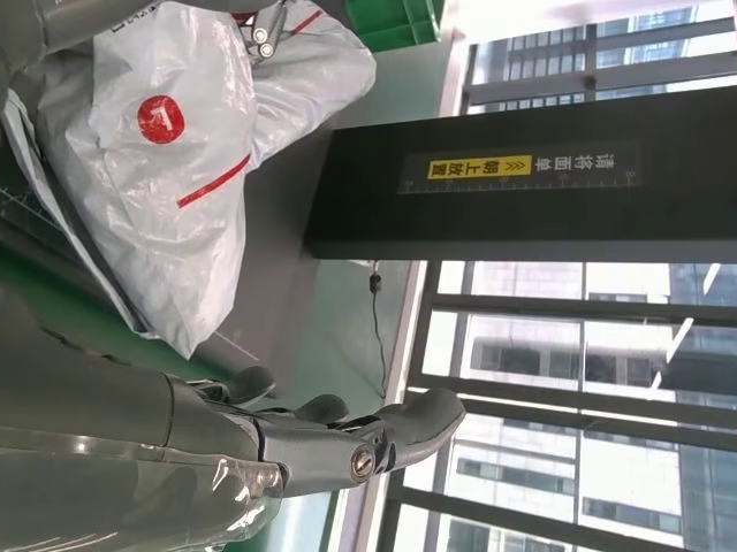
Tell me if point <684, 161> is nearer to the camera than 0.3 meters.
No.
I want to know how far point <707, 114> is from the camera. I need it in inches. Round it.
16 inches.
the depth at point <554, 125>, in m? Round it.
0.44 meters.
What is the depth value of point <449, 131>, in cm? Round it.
47 centimeters.
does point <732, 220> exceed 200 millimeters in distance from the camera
Yes.
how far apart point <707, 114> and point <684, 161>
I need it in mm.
46 millimeters.
